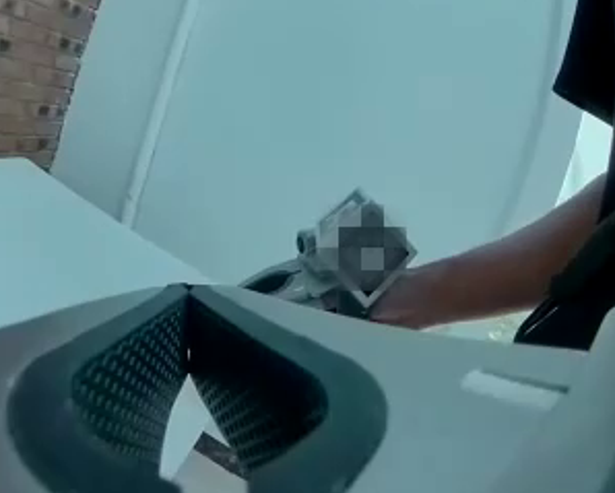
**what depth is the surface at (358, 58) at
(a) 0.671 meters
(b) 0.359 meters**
(a) 0.671 meters

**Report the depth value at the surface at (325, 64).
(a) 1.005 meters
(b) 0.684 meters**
(b) 0.684 meters

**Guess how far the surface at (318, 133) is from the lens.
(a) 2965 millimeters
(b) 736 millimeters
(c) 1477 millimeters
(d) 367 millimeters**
(b) 736 millimeters

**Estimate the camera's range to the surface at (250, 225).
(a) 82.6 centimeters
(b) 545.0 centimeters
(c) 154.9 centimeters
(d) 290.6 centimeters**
(a) 82.6 centimeters

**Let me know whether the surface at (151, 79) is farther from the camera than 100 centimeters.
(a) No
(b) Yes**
(a) No

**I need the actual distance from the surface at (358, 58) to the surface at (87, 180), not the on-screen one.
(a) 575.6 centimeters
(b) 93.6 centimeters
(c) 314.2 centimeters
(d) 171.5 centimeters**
(b) 93.6 centimeters

